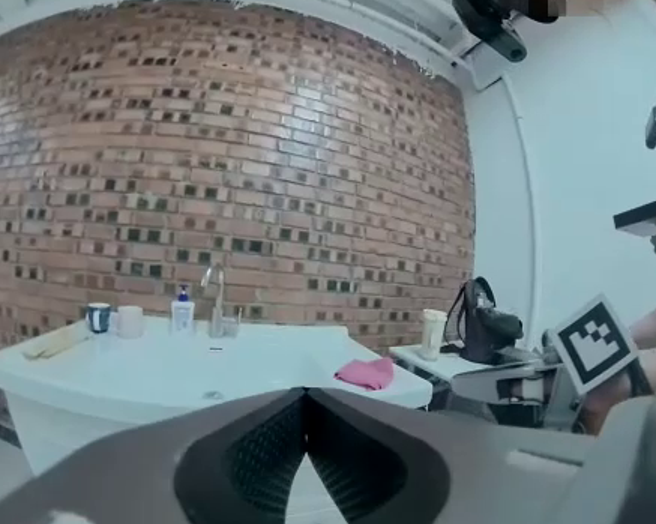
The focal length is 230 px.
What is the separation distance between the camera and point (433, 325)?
2.618ft

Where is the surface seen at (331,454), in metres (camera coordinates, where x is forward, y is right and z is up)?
(0.077, 0.003, -0.081)

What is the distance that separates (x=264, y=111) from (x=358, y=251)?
0.718 metres

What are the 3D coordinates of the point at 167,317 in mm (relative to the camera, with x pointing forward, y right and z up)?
(688, -580, -195)

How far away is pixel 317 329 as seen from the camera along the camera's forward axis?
872 millimetres

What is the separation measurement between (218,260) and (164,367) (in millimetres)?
431

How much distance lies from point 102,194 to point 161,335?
1.898ft

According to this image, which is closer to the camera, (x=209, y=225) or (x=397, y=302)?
(x=209, y=225)

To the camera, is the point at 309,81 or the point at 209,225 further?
the point at 309,81

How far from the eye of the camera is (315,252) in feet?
2.999

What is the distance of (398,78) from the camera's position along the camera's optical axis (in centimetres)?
115.4

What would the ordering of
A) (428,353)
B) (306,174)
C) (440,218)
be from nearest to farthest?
1. (428,353)
2. (306,174)
3. (440,218)

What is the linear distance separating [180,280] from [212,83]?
2.732 feet

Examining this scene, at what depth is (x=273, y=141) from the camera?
85.9 cm

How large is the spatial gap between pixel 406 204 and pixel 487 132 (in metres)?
0.889

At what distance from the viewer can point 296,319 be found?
34.39 inches

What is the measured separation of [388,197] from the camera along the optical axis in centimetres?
106.2

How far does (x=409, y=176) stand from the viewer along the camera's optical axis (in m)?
1.122

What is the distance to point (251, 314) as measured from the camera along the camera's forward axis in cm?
80.7

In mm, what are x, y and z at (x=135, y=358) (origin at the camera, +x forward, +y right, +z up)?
(429, -486, -239)

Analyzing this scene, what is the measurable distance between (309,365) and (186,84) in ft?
3.854

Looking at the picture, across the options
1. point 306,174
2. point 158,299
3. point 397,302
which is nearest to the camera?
point 158,299

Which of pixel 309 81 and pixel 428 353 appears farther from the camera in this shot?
pixel 309 81
